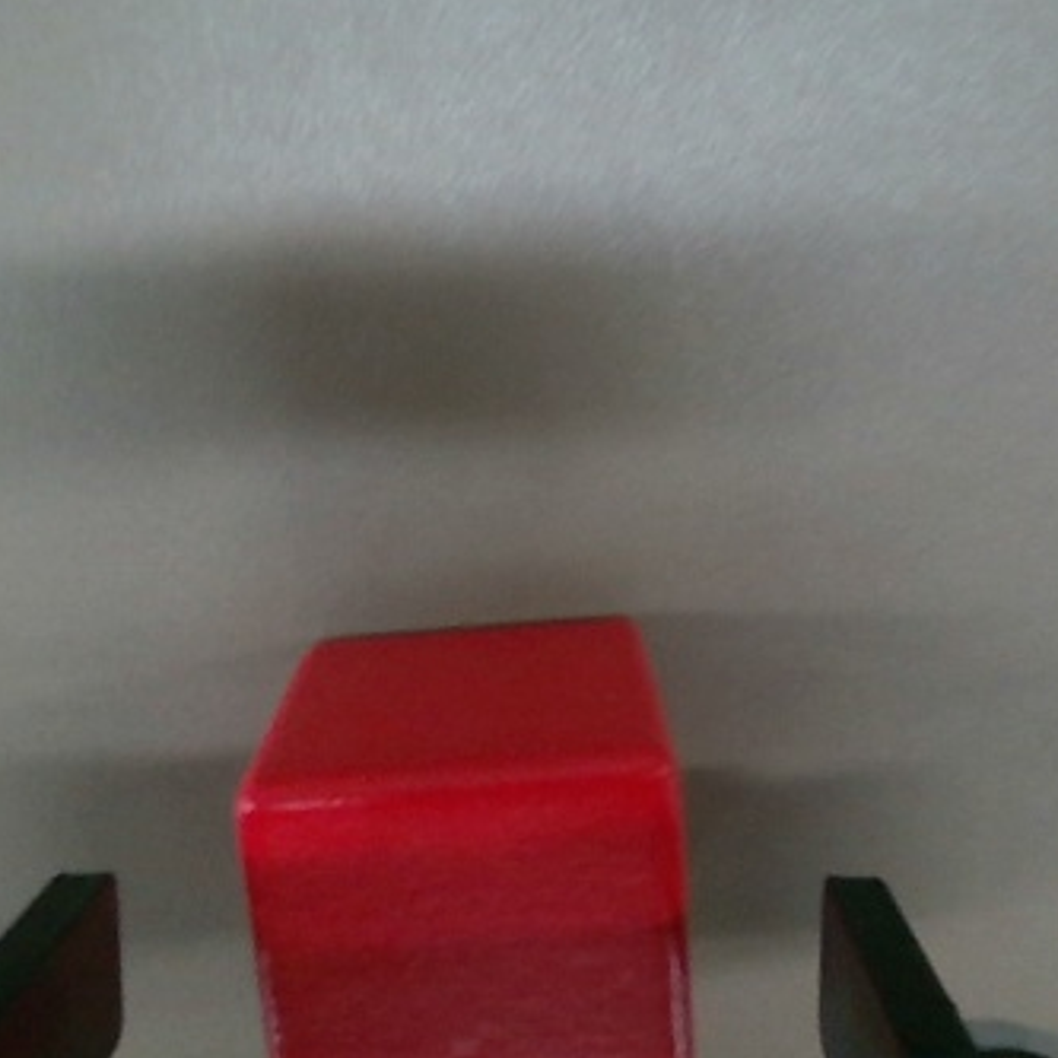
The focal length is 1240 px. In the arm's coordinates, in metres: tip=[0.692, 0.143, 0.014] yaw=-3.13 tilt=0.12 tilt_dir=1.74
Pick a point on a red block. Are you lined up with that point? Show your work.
Red block: pixel (468, 894)
Where the gripper would land: (472, 908)
Offset right in the image ≈ 0.000 m
Offset up in the image ≈ 0.014 m
Image right, in the arm's axes = (cos(yaw), sin(yaw)) = (cos(-3.13), sin(-3.13)) = (-1.000, -0.012)
Image up, in the arm's axes = (-sin(yaw), cos(yaw)) = (0.012, -1.000)
Move = offset right * image right + offset up * image up = 0.000 * (-1.000, -0.012) + 0.014 * (0.012, -1.000) = (0.000, -0.014) m
Goal = tip + move = (0.692, 0.143) + (0.000, -0.014) = (0.692, 0.129) m
Length of the move = sqrt(0.000^2 + (-0.014)^2) = 0.014 m
Lined up (within 0.02 m)? 0.014 < 0.02, so yes
